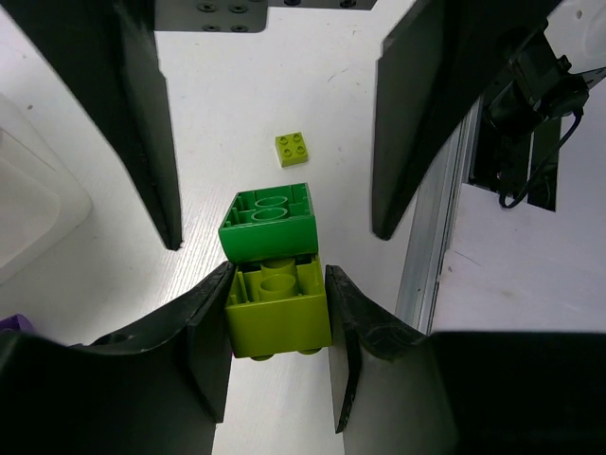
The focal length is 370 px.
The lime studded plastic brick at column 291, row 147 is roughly 33 millimetres across.
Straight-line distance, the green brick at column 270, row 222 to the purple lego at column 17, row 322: 363 millimetres.
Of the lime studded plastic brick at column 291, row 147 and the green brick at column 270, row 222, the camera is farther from the lime studded plastic brick.
